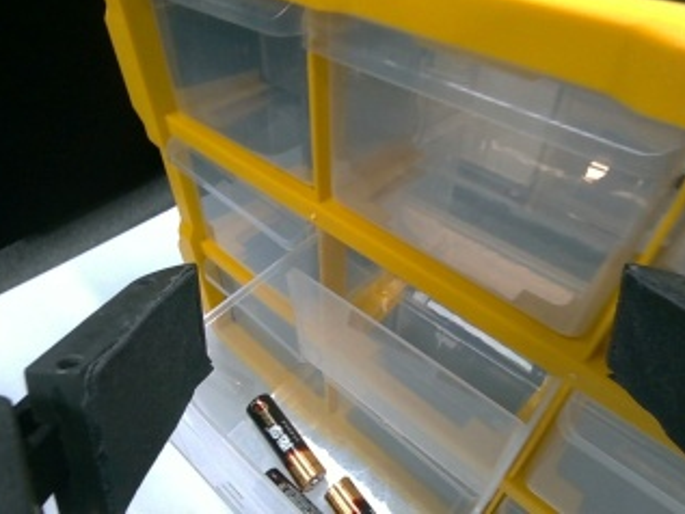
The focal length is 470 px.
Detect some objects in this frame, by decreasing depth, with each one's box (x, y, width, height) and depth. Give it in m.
1. clear plastic drawer: [203, 261, 39, 35]; 0.335 m
2. clear plastic drawer: [169, 140, 142, 134]; 0.270 m

